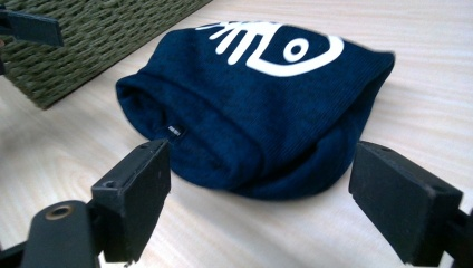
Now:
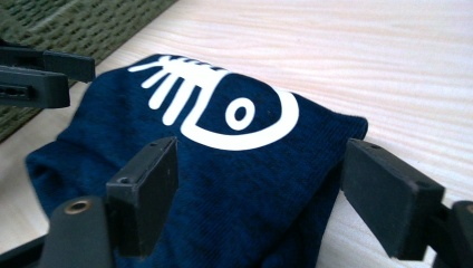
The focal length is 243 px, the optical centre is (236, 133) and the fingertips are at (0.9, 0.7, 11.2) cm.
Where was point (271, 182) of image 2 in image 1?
[324, 89]
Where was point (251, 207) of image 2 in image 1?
[308, 106]
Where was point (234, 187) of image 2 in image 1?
[293, 97]
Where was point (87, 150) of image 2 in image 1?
[165, 79]
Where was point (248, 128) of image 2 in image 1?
[303, 58]
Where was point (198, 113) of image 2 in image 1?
[260, 51]
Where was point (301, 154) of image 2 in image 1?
[347, 70]
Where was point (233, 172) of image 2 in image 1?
[291, 88]
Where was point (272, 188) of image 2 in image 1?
[325, 92]
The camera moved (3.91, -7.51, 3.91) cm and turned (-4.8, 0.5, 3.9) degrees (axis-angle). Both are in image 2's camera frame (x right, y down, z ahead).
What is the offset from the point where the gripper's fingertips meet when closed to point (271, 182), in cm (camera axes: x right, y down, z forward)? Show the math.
Match in image 1: (324, 89)
Lens distortion: small
Corrected for the turn = (324, 89) rotated by (4.8, -0.5, -3.9) degrees = (319, 62)
Disparity in y = 62 - 182 = -120 px
Pixels from centre = 62 - 133 = -71 px
Depth = (focal length × move down - pixels from centre × move ahead) / disparity = (243 × (-7.51) - (-71) × 3.91) / (-120) = (-1824.93 - (-277.61)) / (-120) = -1547.32 / (-120) = 12.9 cm
Right of the camera = (x - centre x) × depth / focal length = (271 - 236) × 12.9 / 243 = 1.9 cm
Down from the camera = (y - centre y) × depth / focal length = (182 - 133) × 12.9 / 243 = 2.6 cm
Offset = (right, down, depth) - fingertips = (1.9, 2.6, 12.9) - (0.9, 0.7, 11.2) = (1.0, 1.9, 1.7) cm
If I closed now, would that point be between the fingertips? no
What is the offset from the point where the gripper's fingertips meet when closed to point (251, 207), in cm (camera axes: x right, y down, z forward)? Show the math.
Match in image 1: (308, 106)
Lens distortion: small
Corrected for the turn = (308, 106) rotated by (4.8, -0.5, -3.9) degrees = (304, 80)
Disparity in y = 80 - 207 = -127 px
Pixels from centre = 80 - 133 = -53 px
Depth = (focal length × move down - pixels from centre × move ahead) / disparity = (243 × (-7.51) - (-53) × 3.91) / (-127) = (-1824.93 - (-207.23)) / (-127) = -1617.7 / (-127) = 12.7 cm
Right of the camera = (x - centre x) × depth / focal length = (251 - 236) × 12.7 / 243 = 0.8 cm
Down from the camera = (y - centre y) × depth / focal length = (207 - 133) × 12.7 / 243 = 3.9 cm
Offset = (right, down, depth) - fingertips = (0.8, 3.9, 12.7) - (0.9, 0.7, 11.2) = (-0.1, 3.2, 1.5) cm
If I closed now, would that point be between the fingertips? no
